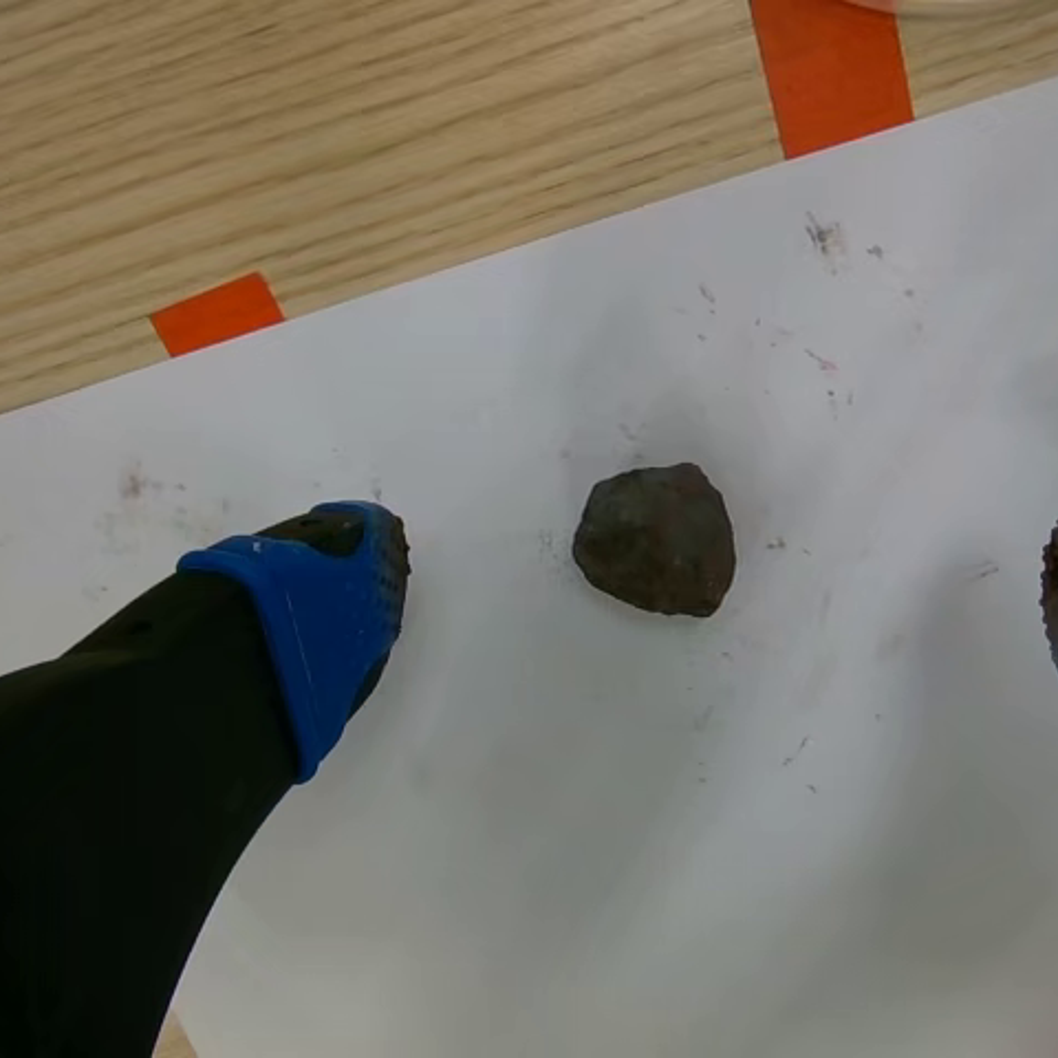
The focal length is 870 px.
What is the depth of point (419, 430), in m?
0.142
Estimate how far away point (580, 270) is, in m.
0.134
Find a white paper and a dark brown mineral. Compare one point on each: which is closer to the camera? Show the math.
White paper: at (818, 821), depth ≈ 16.6 cm
Dark brown mineral: at (653, 545), depth ≈ 13.1 cm
Depths: 13.1 < 16.6
Closer: dark brown mineral
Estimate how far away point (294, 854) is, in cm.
16.7
